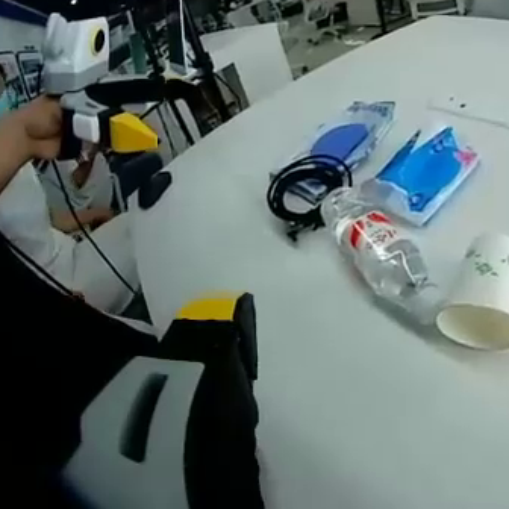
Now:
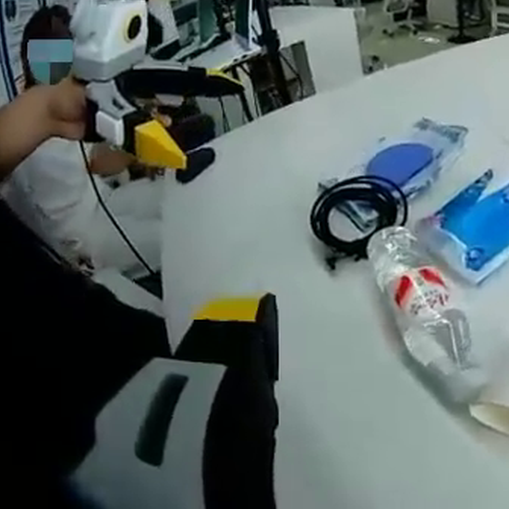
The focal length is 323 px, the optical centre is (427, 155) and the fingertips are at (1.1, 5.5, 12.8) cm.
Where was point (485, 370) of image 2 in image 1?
[441, 287]
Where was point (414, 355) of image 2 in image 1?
[379, 294]
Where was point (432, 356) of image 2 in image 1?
[395, 291]
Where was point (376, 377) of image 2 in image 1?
[343, 321]
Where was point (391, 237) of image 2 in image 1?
[339, 197]
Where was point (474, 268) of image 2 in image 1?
[418, 210]
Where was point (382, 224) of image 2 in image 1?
[330, 190]
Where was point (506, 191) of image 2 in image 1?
[435, 142]
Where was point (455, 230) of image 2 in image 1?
[394, 179]
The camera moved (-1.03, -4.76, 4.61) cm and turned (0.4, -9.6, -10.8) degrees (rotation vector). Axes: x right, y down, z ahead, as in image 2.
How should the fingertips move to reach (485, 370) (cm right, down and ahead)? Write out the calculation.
Match in image 1: (441, 287)
Lens distortion: too large to triangulate
Estimated depth ≈ 20.3 cm
Right of the camera ≈ 4.4 cm
Down from the camera ≈ 16.3 cm
Offset = (right, down, depth) - fingertips = (4.4, 16.3, 20.3) - (1.1, 5.5, 12.8) = (3.3, 10.8, 7.5) cm
Between the fingers? no
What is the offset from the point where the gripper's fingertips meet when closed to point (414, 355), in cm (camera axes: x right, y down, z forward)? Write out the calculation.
Match in image 1: (379, 294)
Lens distortion: too large to triangulate
Estimated depth ≈ 22.7 cm
Right of the camera ≈ -1.1 cm
Down from the camera ≈ 16.3 cm
Offset = (right, down, depth) - fingertips = (-1.1, 16.3, 22.7) - (1.1, 5.5, 12.8) = (-2.2, 10.8, 9.9) cm
Between the fingers? no
